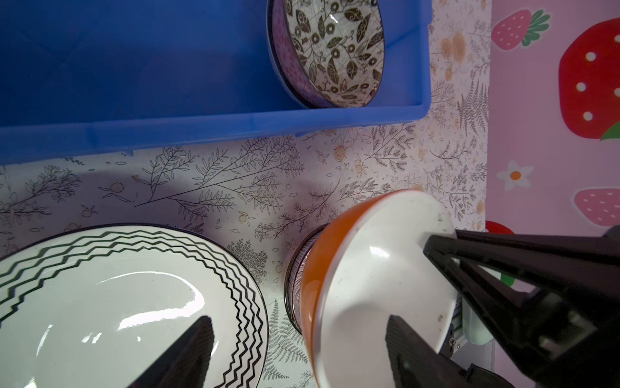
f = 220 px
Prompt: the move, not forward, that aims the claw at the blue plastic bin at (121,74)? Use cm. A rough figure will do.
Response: left by 14 centimetres / up by 10 centimetres

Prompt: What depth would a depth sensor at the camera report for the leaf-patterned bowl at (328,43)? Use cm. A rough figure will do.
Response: around 22 centimetres

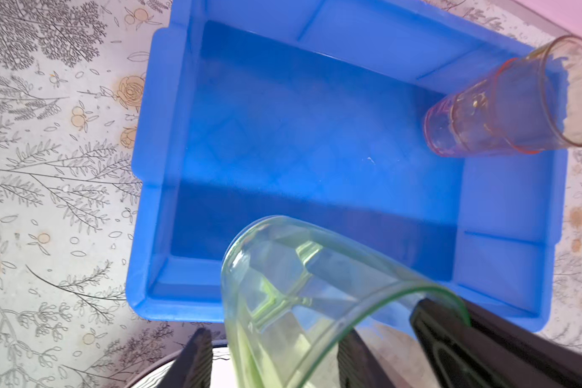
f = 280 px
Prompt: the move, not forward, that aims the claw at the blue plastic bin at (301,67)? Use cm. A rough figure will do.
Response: right by 3 centimetres / up by 5 centimetres

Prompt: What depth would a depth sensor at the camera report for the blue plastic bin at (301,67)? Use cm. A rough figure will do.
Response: around 30 centimetres

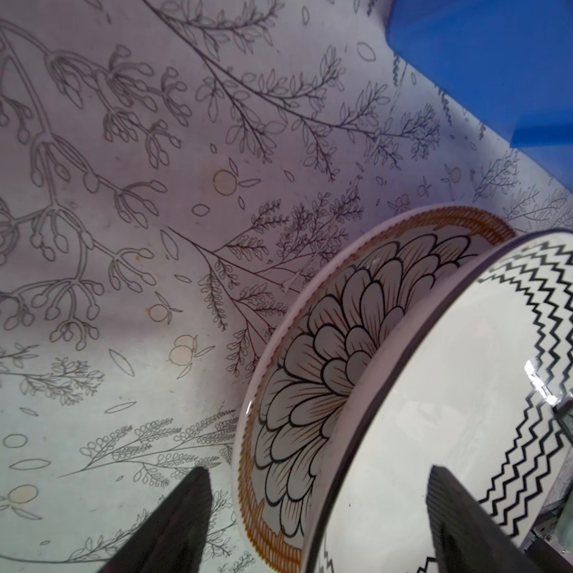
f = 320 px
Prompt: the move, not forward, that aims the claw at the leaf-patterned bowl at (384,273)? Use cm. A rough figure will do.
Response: right by 3 centimetres / up by 2 centimetres

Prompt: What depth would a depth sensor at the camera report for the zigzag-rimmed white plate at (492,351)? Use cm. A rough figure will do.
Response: around 20 centimetres

